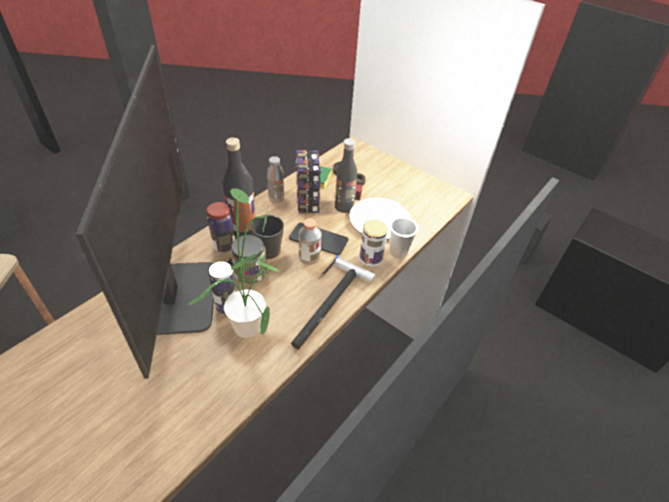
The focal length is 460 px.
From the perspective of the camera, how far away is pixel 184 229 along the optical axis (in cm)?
259.4

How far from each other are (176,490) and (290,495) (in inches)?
11.25

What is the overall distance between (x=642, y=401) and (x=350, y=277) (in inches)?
63.83

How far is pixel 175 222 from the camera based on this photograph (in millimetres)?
1131

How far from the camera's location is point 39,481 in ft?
2.789

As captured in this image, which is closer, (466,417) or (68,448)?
(68,448)

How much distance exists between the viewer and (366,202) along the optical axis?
1432mm

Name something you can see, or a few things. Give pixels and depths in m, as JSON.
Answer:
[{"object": "bottle", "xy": [345, 179], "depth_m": 1.324}, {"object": "box", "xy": [308, 181], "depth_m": 1.318}, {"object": "can", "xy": [372, 242], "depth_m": 1.191}]

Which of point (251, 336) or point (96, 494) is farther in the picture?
point (251, 336)

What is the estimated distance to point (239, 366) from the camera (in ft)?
3.387

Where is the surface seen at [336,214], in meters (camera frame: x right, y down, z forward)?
(0.008, -0.111, 1.406)

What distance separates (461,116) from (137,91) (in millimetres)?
911

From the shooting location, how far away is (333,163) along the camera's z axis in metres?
1.591

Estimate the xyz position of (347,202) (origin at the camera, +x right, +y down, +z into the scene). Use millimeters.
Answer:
(40, -145, 1385)

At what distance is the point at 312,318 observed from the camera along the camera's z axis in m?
1.103

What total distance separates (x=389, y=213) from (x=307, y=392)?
36.47 inches

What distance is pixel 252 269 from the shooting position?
115.7 centimetres
